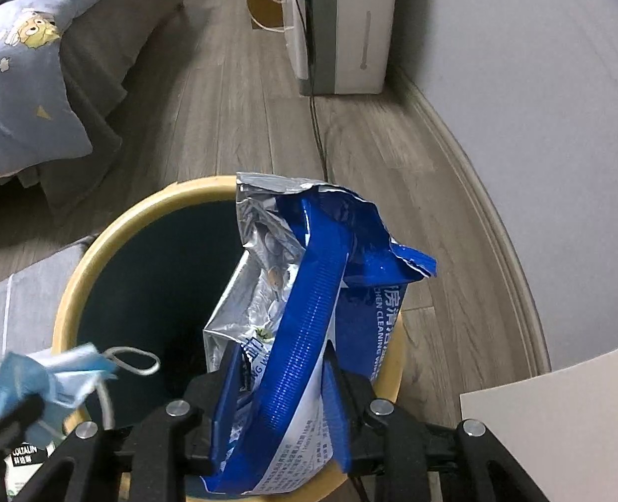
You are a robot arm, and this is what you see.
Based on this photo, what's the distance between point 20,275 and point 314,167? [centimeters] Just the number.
55.1
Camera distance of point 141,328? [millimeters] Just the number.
278
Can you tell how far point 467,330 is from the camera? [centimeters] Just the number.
45.3
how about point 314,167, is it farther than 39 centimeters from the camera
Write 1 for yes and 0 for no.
1
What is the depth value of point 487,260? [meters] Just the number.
0.505
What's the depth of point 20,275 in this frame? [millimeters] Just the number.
233
